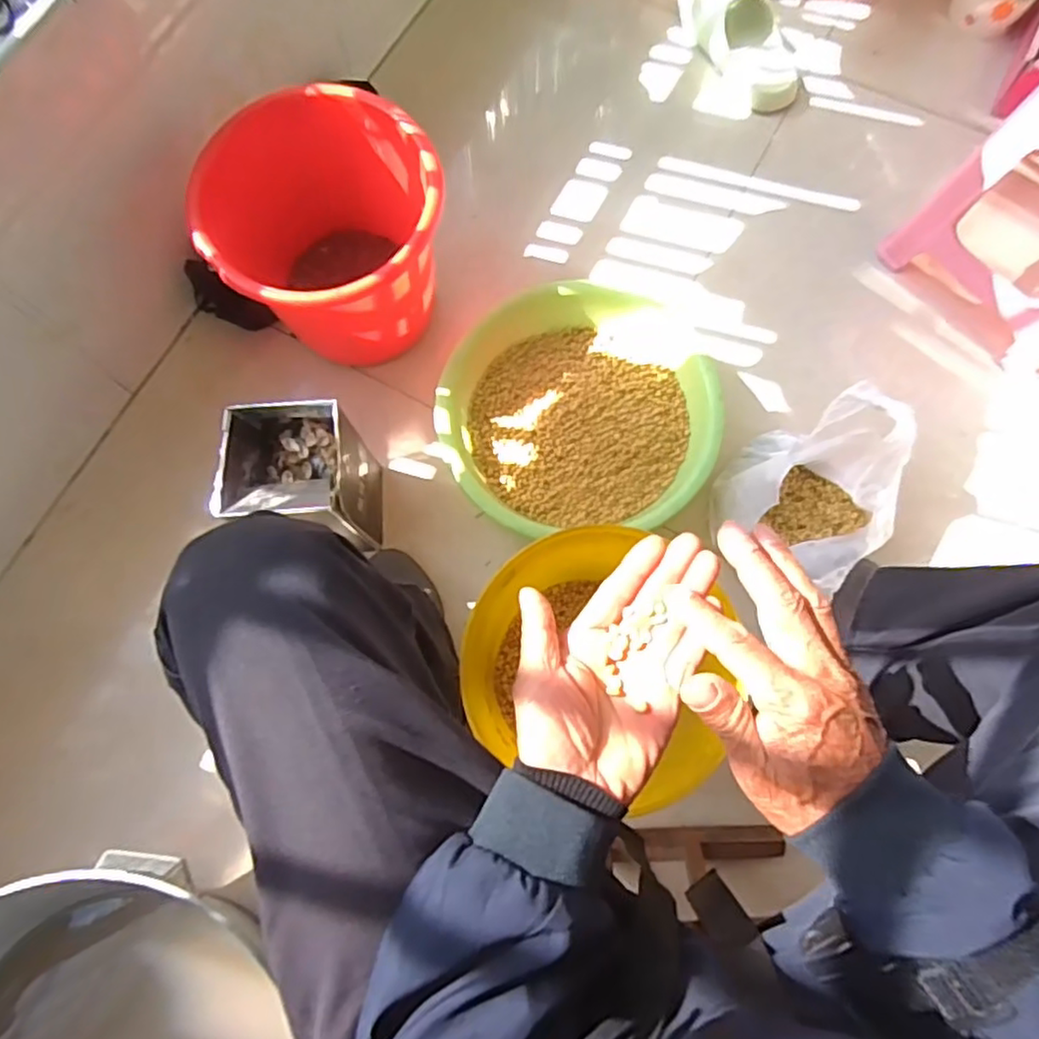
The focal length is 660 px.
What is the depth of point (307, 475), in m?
0.73
